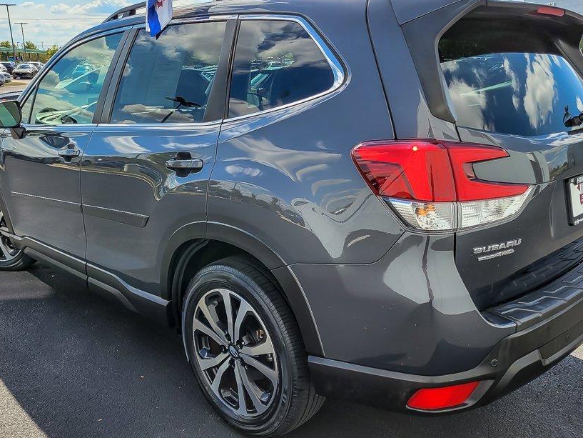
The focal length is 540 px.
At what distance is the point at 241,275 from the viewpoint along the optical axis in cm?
230

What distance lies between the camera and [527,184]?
196cm

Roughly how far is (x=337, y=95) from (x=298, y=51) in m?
0.35

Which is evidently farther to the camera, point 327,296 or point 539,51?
point 539,51

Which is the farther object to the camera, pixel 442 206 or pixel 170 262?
pixel 170 262

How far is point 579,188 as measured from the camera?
7.42 ft

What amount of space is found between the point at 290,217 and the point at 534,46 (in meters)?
1.42

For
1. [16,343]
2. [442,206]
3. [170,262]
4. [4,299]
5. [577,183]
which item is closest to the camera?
[442,206]

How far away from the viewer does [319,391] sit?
7.05 ft

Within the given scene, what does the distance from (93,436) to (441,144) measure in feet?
6.61

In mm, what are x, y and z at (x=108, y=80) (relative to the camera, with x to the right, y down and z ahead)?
(-1071, -809, 3151)

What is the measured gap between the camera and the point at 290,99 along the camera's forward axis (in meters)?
2.20

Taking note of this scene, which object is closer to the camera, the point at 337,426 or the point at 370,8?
the point at 370,8

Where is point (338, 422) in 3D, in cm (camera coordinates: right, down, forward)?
(23, 97, 260)

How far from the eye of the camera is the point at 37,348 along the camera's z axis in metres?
3.30

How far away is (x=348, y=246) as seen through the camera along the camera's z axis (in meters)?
1.92

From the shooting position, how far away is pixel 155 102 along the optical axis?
2.83 m

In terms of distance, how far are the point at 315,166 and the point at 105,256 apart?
5.48 ft

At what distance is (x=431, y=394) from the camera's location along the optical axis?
1.92 meters

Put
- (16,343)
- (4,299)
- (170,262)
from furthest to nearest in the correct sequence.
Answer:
(4,299), (16,343), (170,262)

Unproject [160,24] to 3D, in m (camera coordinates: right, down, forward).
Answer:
(-0.70, -1.04, 2.89)

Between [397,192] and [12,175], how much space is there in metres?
3.06

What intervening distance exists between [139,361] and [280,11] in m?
2.09
